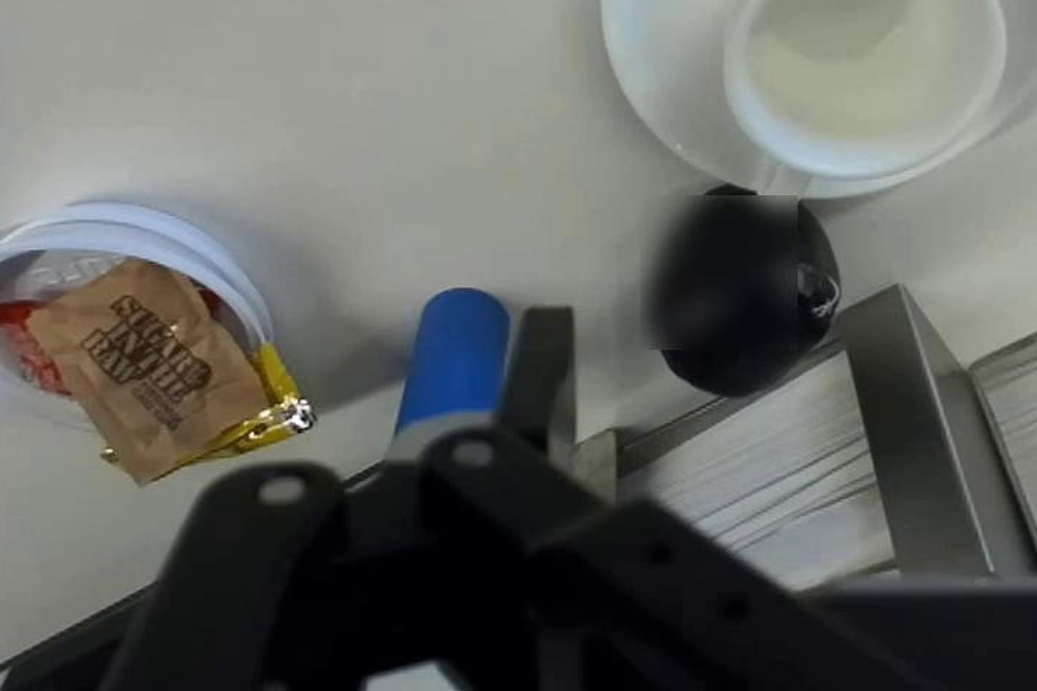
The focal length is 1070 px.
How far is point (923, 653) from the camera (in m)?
0.085
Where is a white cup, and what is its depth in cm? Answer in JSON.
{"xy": [864, 43], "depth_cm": 28.2}
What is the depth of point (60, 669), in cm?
43.3
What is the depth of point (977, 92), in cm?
24.9
